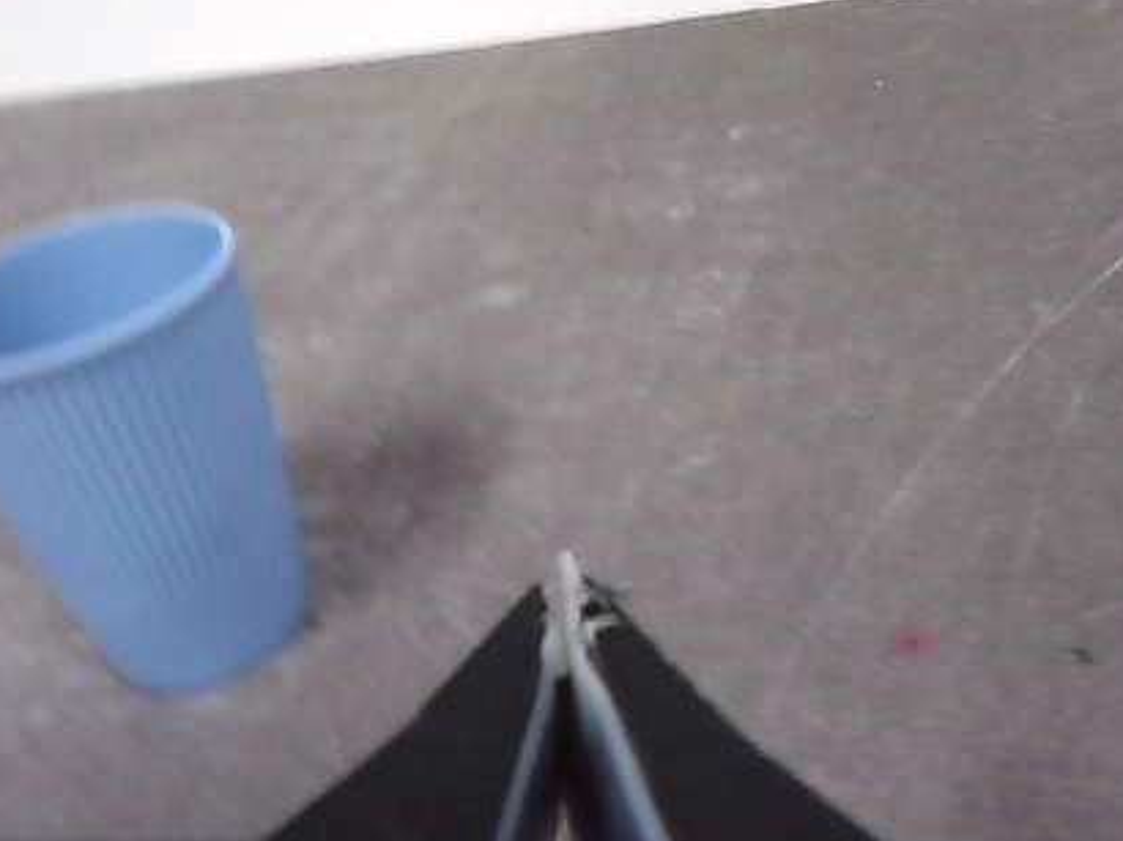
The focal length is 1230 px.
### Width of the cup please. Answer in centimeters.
7.0

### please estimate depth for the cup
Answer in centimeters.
26.7

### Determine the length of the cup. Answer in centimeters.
12.8

